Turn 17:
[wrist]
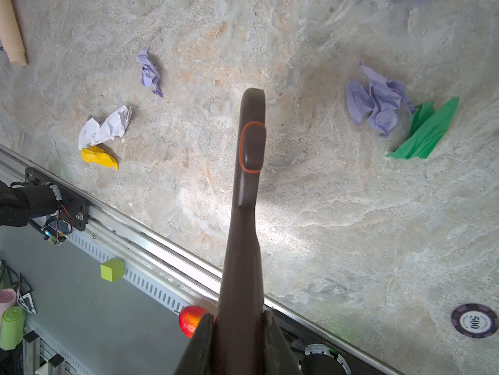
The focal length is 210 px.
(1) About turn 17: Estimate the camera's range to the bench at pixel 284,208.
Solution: 12.1 in.
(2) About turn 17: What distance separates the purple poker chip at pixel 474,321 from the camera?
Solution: 10.2 in.
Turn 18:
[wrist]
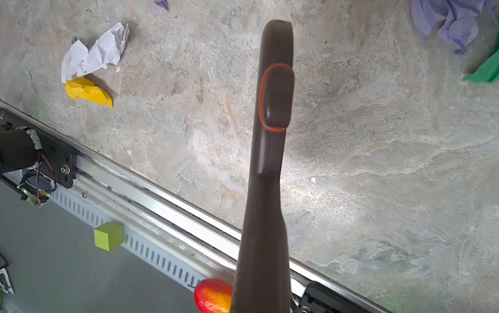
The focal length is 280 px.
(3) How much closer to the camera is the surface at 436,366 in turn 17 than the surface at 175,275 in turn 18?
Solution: 6.0 in.
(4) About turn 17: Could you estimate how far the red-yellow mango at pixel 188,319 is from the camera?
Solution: 12.9 in.
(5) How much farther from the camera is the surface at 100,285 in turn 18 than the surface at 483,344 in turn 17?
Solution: 9.7 in.
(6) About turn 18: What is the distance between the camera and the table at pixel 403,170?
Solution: 11.2 in.
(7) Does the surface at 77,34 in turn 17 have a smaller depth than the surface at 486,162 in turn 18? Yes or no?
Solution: No.
